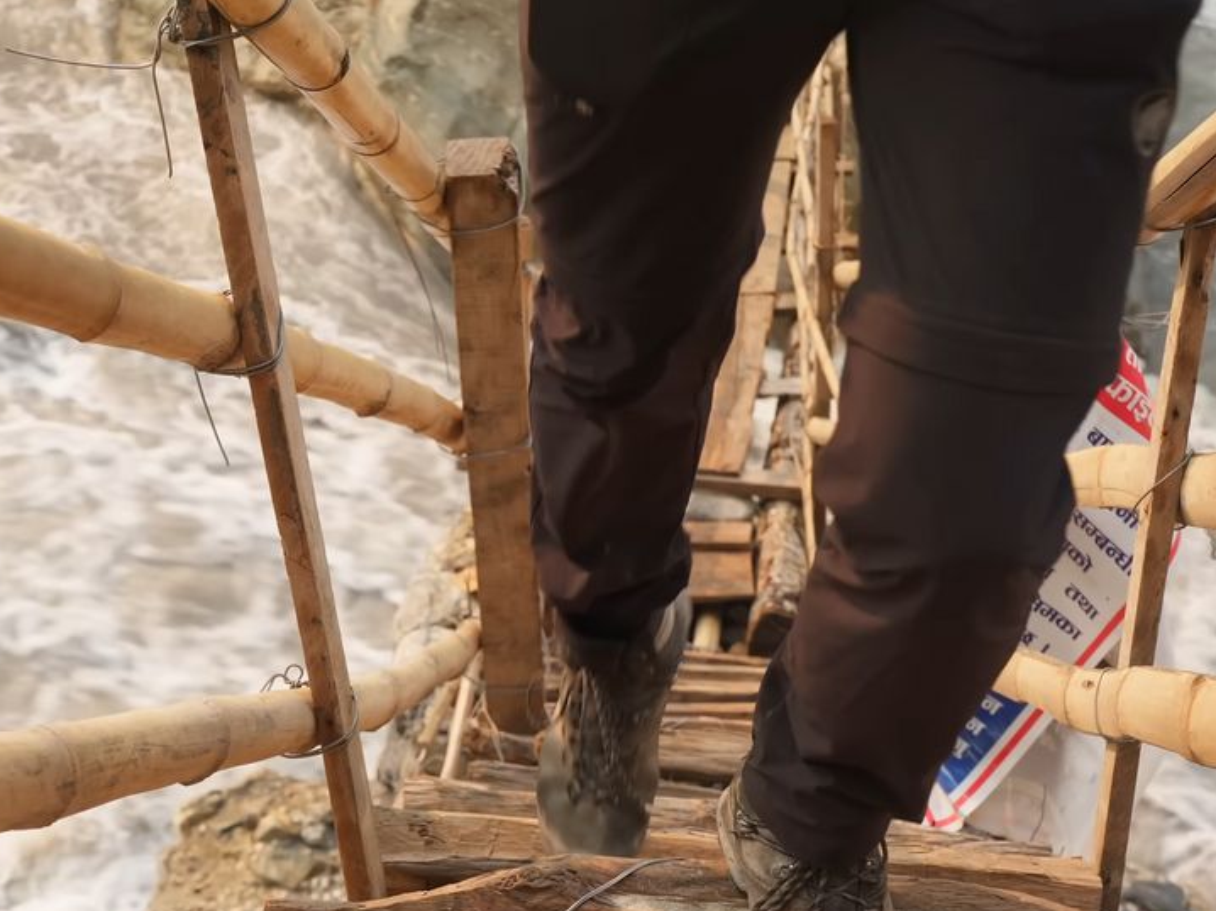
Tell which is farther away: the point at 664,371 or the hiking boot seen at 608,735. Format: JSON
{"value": "hiking boot seen at 608,735"}
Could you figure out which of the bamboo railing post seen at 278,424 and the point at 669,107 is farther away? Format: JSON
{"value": "bamboo railing post seen at 278,424"}
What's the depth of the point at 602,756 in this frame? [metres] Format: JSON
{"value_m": 1.79}
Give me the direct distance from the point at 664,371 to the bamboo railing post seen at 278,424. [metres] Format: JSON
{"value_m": 0.28}
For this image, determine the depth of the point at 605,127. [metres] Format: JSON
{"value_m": 1.37}
